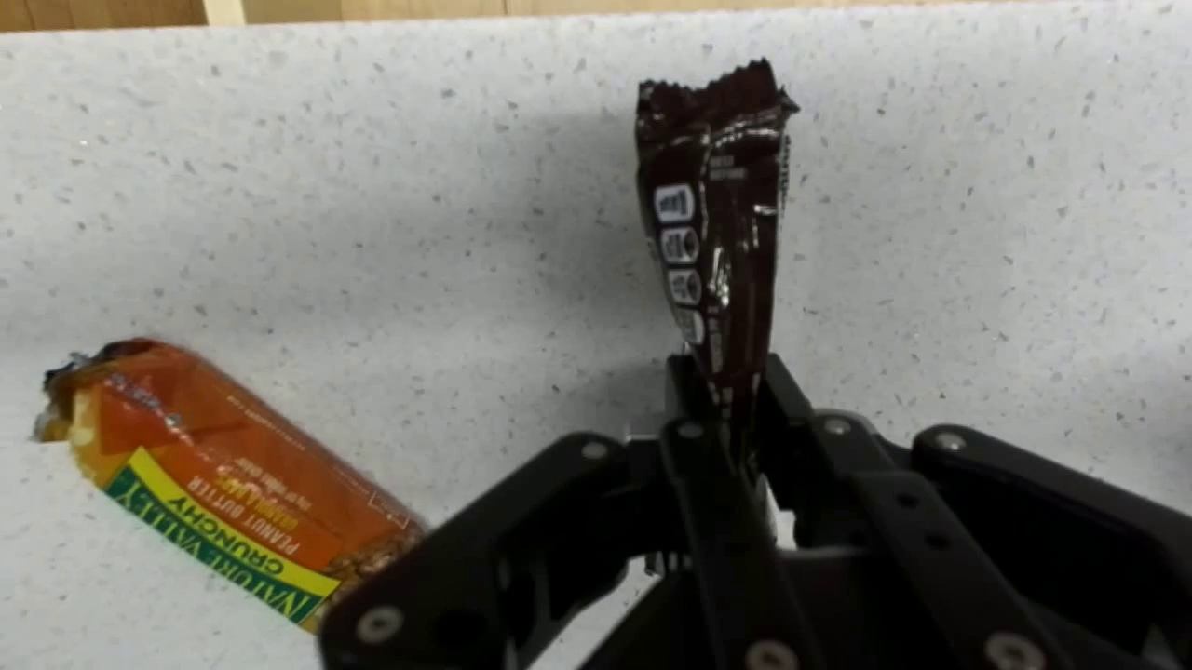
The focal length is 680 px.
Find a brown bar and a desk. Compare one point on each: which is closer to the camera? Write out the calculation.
Brown bar: at (714, 222), depth ≈ 13.5 cm
Desk: at (372, 186), depth ≈ 18.1 cm
Depths: 13.5 < 18.1
Closer to the camera: brown bar
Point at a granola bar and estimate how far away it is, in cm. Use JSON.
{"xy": [240, 474], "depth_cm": 18.7}
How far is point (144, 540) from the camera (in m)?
0.226
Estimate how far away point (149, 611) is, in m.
0.237
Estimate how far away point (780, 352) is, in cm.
19.7
